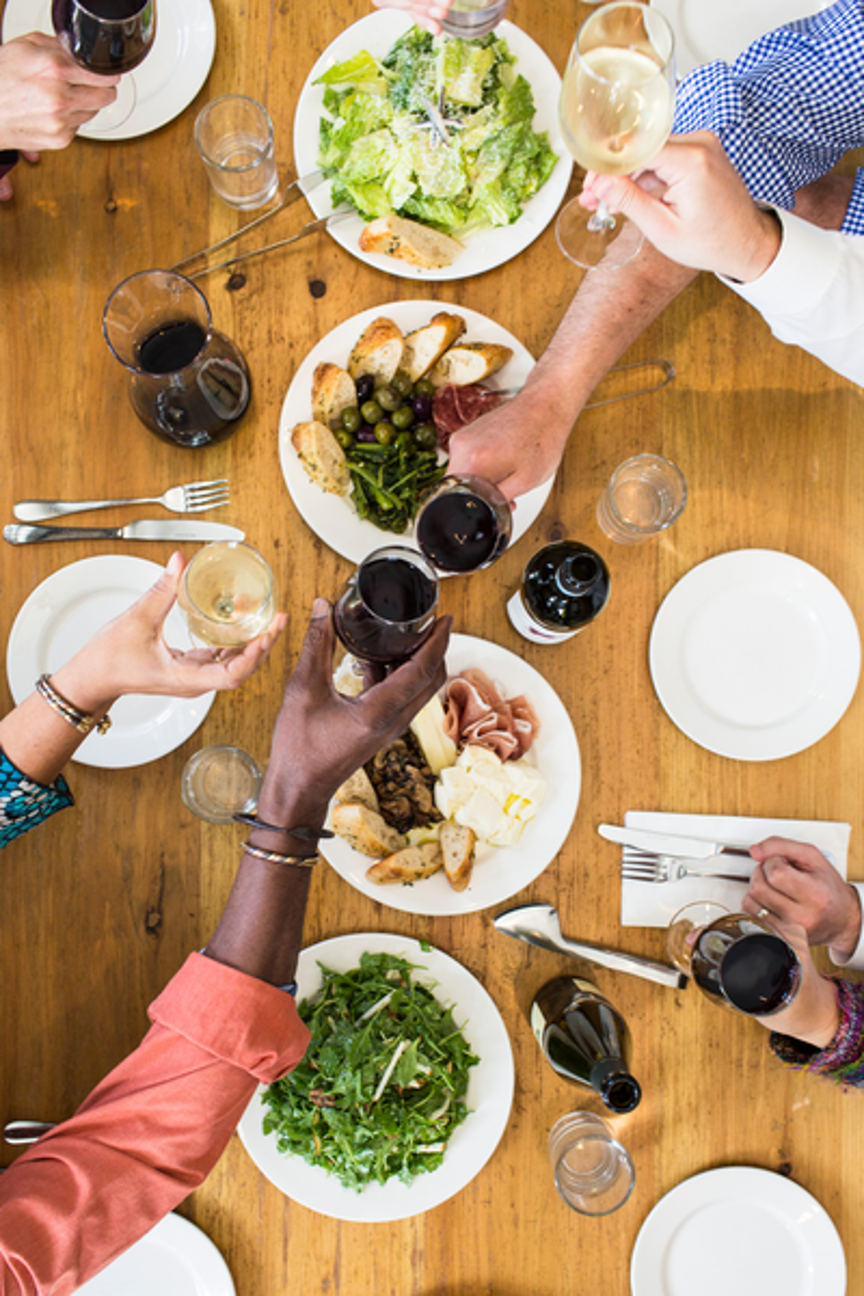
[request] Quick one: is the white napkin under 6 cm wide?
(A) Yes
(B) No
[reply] B
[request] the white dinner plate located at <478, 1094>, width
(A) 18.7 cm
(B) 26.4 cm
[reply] B
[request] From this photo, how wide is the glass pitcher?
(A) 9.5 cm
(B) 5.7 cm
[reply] A
